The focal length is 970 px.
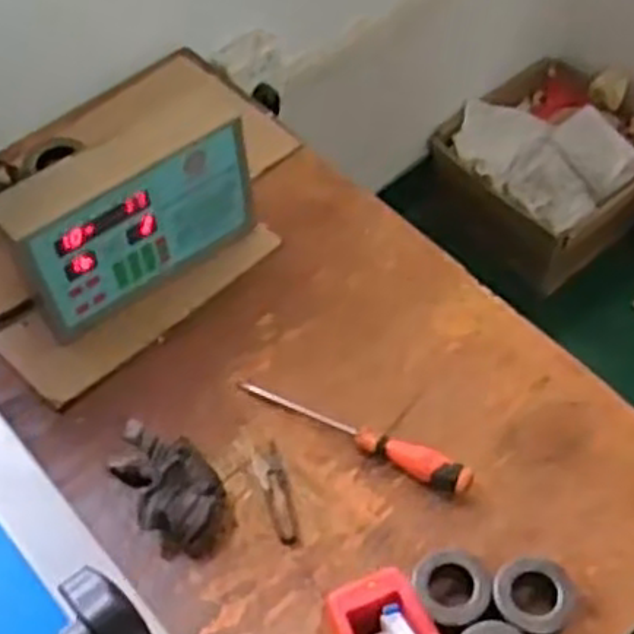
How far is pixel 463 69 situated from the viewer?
1.661 metres

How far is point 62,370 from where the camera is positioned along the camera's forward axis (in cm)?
88.8

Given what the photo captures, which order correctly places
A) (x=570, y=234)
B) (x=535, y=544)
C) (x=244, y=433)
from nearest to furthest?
(x=535, y=544)
(x=244, y=433)
(x=570, y=234)

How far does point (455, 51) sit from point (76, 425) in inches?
40.77

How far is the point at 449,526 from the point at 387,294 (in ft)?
0.795

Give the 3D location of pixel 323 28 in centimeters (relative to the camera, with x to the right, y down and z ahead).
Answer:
(0.9, -37.9, 127.9)

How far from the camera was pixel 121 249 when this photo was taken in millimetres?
878

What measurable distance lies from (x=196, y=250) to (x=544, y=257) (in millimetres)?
832

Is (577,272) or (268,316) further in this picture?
(577,272)

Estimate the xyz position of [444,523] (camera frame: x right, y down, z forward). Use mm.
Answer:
(106, 171, 795)

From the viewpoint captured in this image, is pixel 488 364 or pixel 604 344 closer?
pixel 488 364

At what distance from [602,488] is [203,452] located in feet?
1.135

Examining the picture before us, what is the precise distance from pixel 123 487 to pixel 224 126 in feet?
1.072

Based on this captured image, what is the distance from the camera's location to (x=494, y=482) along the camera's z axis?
2.669 feet

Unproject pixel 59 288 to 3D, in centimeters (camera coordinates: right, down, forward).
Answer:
(-22.4, -2.5, 84.2)

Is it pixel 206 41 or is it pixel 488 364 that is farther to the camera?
pixel 206 41

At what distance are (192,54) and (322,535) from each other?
24.29 inches

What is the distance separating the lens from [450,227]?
1747 millimetres

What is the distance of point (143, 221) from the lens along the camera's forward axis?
0.870 meters

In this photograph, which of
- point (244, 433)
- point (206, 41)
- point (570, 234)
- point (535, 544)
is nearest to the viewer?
point (535, 544)

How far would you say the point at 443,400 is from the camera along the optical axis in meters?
0.869

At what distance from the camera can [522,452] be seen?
0.857 metres

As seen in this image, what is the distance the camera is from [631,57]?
171.9 cm
